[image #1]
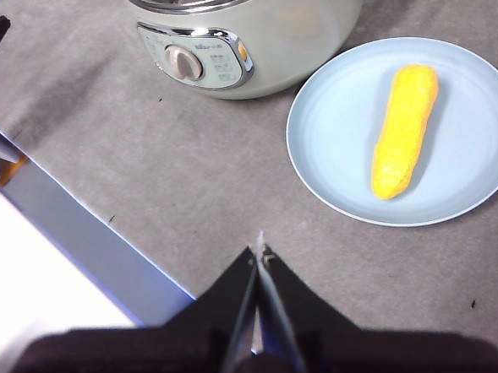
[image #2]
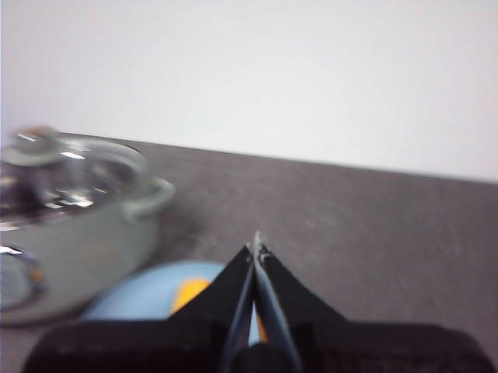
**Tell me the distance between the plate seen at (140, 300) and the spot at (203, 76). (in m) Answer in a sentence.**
Going straight from the plate seen at (140, 300) to the spot at (203, 76) covers 0.55 meters.

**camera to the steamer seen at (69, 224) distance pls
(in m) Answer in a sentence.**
The image puts the steamer seen at (69, 224) at a depth of 0.34 meters.

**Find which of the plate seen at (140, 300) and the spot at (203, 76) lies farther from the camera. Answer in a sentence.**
Out of the plate seen at (140, 300) and the spot at (203, 76), the one further from the camera is the spot at (203, 76).

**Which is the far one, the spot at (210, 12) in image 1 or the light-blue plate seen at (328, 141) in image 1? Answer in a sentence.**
Measured from the camera, the farther of the spot at (210, 12) in image 1 and the light-blue plate seen at (328, 141) in image 1 is the light-blue plate seen at (328, 141) in image 1.

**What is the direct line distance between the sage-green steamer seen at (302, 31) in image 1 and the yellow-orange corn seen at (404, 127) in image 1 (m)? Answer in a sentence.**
The straight-line distance between the sage-green steamer seen at (302, 31) in image 1 and the yellow-orange corn seen at (404, 127) in image 1 is 0.13 meters.

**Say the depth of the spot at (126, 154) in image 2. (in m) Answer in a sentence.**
The spot at (126, 154) in image 2 sits 0.48 meters from the camera.

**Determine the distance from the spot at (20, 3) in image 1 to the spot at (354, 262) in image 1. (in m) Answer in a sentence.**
Going straight from the spot at (20, 3) in image 1 to the spot at (354, 262) in image 1 covers 0.72 meters.

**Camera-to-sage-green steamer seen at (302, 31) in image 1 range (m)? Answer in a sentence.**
The distance from the camera to the sage-green steamer seen at (302, 31) in image 1 is 0.34 meters.

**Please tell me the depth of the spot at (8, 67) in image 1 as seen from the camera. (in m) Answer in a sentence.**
Relative to the camera, the spot at (8, 67) in image 1 sits at a depth of 0.60 meters.

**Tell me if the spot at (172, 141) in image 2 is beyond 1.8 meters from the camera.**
no

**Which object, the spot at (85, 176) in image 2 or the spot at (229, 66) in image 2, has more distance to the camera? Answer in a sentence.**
Between the spot at (85, 176) in image 2 and the spot at (229, 66) in image 2, the one lying at greater depth is the spot at (229, 66) in image 2.

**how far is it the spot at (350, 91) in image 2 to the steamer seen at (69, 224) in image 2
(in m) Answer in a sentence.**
In the real scene, the spot at (350, 91) in image 2 and the steamer seen at (69, 224) in image 2 are separated by 0.57 meters, point to point.

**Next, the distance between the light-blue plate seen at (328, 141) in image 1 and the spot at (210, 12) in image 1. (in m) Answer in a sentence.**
distance from the light-blue plate seen at (328, 141) in image 1 to the spot at (210, 12) in image 1 is roughly 0.16 meters

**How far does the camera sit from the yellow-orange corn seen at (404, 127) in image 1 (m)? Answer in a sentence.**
By my estimate, the yellow-orange corn seen at (404, 127) in image 1 is 0.32 meters from the camera.

